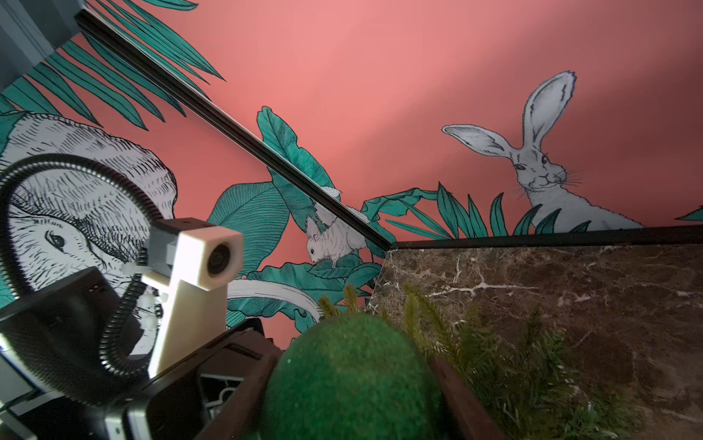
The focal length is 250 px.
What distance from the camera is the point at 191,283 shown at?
0.13 metres

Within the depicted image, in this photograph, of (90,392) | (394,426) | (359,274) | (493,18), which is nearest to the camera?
(394,426)

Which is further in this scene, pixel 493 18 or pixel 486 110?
pixel 486 110

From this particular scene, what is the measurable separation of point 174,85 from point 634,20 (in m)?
0.81

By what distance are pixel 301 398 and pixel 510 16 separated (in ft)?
1.19

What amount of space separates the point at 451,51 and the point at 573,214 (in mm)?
337

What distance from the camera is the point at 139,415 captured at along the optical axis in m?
0.11

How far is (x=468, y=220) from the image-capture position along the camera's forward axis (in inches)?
22.45

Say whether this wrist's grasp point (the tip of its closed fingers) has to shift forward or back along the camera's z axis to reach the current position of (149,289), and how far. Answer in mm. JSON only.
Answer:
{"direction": "forward", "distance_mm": 57}

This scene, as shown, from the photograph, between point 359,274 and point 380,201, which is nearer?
point 380,201

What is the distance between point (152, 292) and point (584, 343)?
0.52 metres

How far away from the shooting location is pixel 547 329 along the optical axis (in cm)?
39.7

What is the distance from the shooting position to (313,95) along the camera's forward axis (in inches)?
18.68

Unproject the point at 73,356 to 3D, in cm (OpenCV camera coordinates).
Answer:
(-15.8, 7.0, 14.2)

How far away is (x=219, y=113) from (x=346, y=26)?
1.519 ft

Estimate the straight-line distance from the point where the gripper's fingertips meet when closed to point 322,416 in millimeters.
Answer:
34

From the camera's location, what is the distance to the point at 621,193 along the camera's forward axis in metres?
0.35

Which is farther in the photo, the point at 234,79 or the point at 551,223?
the point at 234,79

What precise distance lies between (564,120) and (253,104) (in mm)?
585

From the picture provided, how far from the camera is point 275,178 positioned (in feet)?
2.42

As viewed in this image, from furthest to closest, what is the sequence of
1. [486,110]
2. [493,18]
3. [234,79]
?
[234,79] → [486,110] → [493,18]

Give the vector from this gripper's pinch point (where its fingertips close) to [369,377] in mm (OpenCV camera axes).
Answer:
(5, -12, -28)

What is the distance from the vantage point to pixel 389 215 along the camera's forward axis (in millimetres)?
721

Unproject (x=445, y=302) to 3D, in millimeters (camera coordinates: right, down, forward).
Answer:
(226, 166, 574)

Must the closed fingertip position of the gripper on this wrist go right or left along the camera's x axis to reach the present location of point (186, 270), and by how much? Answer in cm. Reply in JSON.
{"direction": "left", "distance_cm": 8.5}

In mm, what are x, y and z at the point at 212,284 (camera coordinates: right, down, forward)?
(-76, 30, 138)

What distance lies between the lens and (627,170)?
32.7 centimetres
